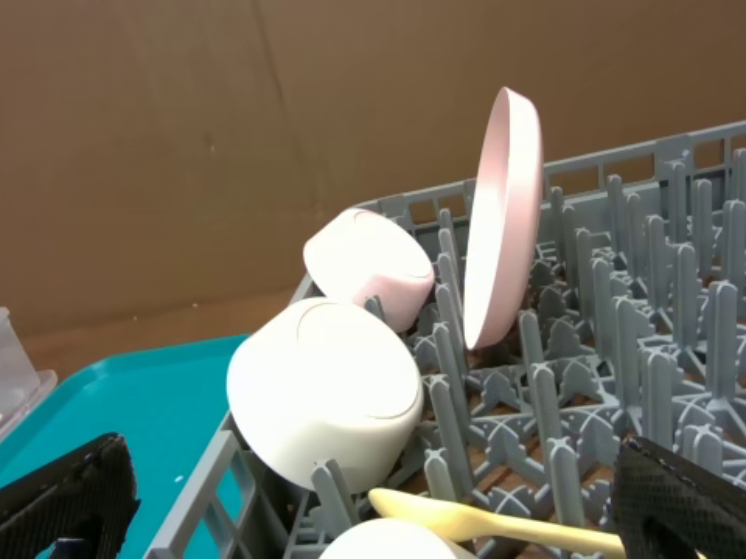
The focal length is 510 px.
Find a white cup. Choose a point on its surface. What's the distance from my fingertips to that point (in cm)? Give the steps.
Where the fingertips would meet: at (370, 462), depth ≈ 9.5 cm
White cup: at (325, 396), depth ≈ 25.5 cm
Forward = object depth − fingertip depth = 25.5 − 9.5 = 16.0 cm
Right of the fingertips ≈ -2.3 cm
Down from the fingertips ≈ 2.6 cm
Distance = √(forward² + right² + down²) = √(16.0² + (-2.3)² + 2.6²) = 16.4 cm
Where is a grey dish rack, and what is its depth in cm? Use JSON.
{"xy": [689, 342], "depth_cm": 34.9}
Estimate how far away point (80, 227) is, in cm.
67.4
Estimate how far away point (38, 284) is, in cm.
72.7
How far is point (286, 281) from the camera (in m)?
0.676
